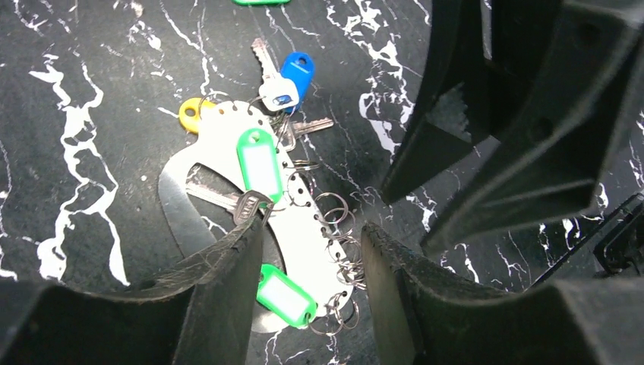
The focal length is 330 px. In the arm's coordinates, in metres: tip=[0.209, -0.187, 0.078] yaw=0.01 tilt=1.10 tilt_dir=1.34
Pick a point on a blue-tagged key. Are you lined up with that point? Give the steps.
Blue-tagged key: at (298, 68)
Going straight down, the gripper lands at: (269, 229)
Gap right in the image ≈ 0.016 m
Gap up in the image ≈ 0.110 m
Image right, in the arm's axes = (cos(yaw), sin(yaw)) = (cos(0.01), sin(0.01)) = (1.000, 0.010)
Image up, in the arm's axes = (-sin(yaw), cos(yaw)) = (-0.010, 1.000)
Move = gap right × image right + gap up × image up = 0.016 × (1.000, 0.010) + 0.110 × (-0.010, 1.000) = (0.015, 0.110) m
Target = tip + move = (0.209, -0.187) + (0.015, 0.110) = (0.224, -0.077) m
Length of the move = √(0.015² + 0.110²) = 0.111 m
Lined up (within 0.02 m)? 0.111 ≥ 0.02, so no
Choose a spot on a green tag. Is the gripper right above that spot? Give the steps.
Green tag: at (282, 296)
Going straight down, the gripper lands at: (269, 229)
Gap right in the image ≈ 0.008 m
Gap up in the image ≈ -0.041 m
Image right, in the arm's axes = (cos(yaw), sin(yaw)) = (cos(0.01), sin(0.01)) = (1.000, 0.010)
Image up, in the arm's axes = (-sin(yaw), cos(yaw)) = (-0.010, 1.000)
Move = gap right × image right + gap up × image up = 0.008 × (1.000, 0.010) + (-0.041) × (-0.010, 1.000) = (0.008, -0.041) m
Target = tip + move = (0.209, -0.187) + (0.008, -0.041) = (0.217, -0.228) m
Length of the move = √(0.008² + (-0.041)²) = 0.042 m
Lined up (within 0.02 m)? 0.042 ≥ 0.02, so no
